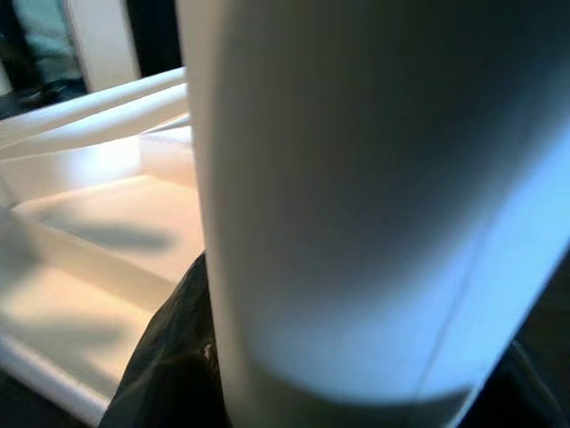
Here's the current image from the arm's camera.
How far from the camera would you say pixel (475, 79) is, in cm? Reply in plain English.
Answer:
Seen from the camera, pixel (475, 79) lies at a depth of 4.1cm.
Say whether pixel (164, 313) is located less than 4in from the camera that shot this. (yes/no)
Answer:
yes
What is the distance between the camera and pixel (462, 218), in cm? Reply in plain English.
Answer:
The range from the camera to pixel (462, 218) is 4.8cm.
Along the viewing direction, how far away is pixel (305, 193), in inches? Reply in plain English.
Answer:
Measured from the camera, pixel (305, 193) is 2.0in away.
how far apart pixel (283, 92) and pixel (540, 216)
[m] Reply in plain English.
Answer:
In the real scene, pixel (283, 92) and pixel (540, 216) are separated by 0.039m, point to point.
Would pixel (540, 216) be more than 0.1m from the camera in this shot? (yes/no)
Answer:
no
